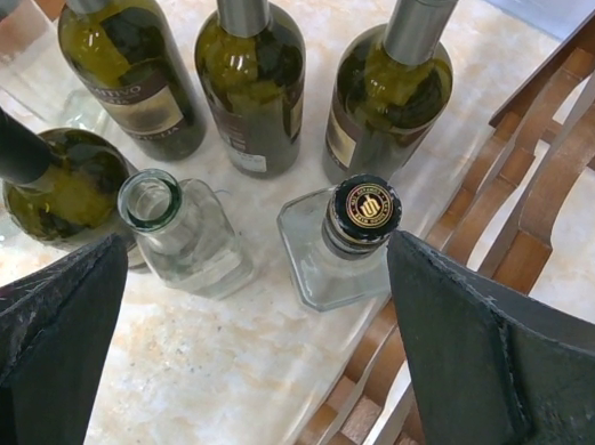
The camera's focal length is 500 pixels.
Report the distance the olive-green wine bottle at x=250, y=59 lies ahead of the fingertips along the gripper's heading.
Still 16.6 cm.
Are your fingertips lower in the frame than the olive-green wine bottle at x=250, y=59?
Yes.
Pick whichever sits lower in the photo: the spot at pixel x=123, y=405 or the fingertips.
The spot at pixel x=123, y=405 is lower in the photo.
